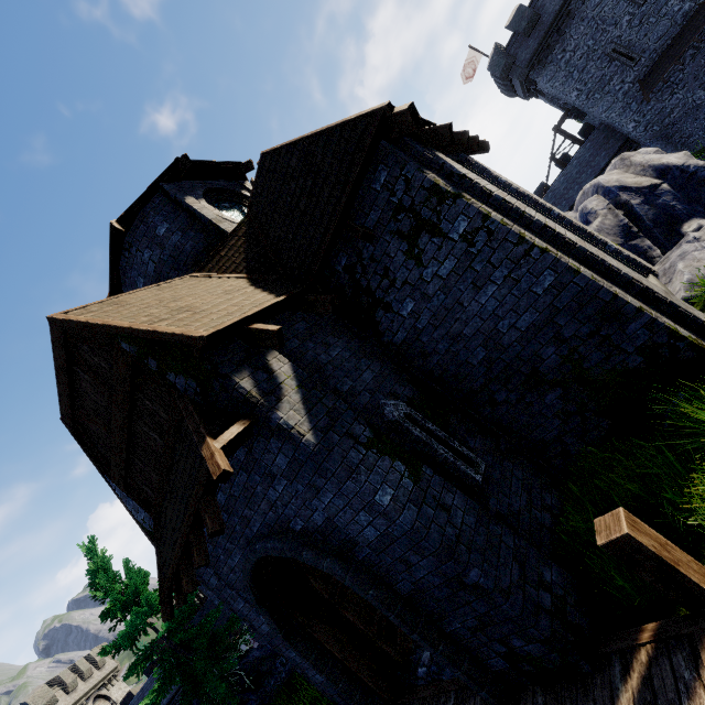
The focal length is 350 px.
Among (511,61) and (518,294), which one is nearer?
(518,294)

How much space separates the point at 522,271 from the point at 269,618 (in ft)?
25.3

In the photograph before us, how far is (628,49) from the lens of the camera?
25.5 m

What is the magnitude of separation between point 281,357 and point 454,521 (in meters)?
3.23

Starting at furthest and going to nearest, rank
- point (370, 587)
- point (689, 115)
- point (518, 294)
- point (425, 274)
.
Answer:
point (689, 115), point (425, 274), point (518, 294), point (370, 587)

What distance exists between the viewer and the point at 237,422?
442 centimetres

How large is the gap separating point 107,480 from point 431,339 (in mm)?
7930

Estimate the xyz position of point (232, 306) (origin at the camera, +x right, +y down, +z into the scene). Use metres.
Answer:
(-1.92, -0.73, 5.65)

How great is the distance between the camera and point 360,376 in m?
6.07

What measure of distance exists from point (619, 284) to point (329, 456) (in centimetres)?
497

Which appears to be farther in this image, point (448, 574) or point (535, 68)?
point (535, 68)

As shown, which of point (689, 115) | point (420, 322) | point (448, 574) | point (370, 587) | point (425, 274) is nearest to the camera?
point (448, 574)

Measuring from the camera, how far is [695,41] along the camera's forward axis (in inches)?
929

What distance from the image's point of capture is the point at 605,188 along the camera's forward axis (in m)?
11.0

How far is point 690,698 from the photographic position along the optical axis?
3.02 m

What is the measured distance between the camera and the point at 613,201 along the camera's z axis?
10.8 meters

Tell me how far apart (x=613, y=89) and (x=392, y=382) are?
1360 inches

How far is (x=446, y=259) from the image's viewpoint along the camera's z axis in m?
5.70

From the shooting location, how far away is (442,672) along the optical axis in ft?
20.3

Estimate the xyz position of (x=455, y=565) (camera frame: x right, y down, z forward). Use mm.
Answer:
(1201, 2485, 4109)

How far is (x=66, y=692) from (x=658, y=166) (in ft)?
172

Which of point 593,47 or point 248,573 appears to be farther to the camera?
point 593,47

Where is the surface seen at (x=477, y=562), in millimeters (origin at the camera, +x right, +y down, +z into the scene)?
(1481, 2486, 4176)
